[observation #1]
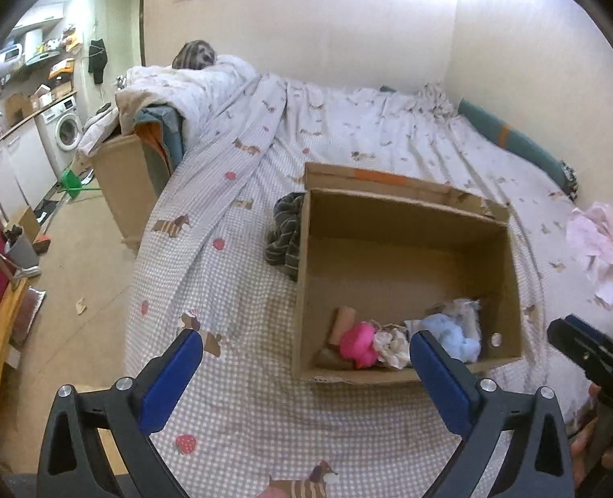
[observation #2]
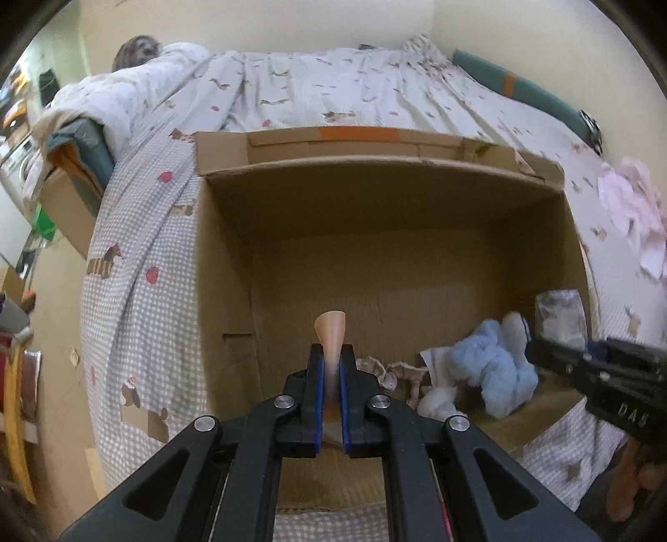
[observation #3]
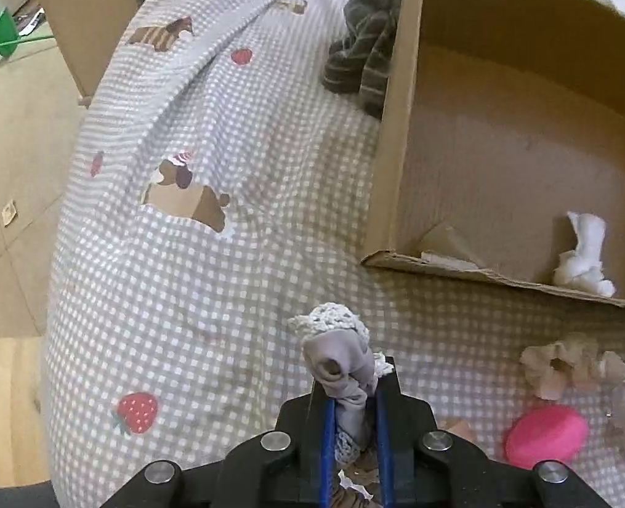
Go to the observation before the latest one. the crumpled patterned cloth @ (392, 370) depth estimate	200 millimetres
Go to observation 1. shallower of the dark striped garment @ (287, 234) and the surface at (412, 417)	the surface at (412, 417)
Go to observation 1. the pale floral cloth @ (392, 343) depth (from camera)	253 millimetres
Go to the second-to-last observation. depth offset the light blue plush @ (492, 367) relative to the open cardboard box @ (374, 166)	36 millimetres
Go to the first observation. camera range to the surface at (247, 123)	618 millimetres
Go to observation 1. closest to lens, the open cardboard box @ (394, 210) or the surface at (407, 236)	the open cardboard box @ (394, 210)
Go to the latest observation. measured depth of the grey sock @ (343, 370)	87 millimetres
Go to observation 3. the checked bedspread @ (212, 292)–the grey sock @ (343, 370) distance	139 millimetres
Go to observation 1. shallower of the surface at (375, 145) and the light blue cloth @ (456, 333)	the light blue cloth @ (456, 333)
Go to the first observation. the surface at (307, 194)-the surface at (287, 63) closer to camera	the surface at (307, 194)
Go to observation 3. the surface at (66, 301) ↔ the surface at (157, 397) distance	99 millimetres
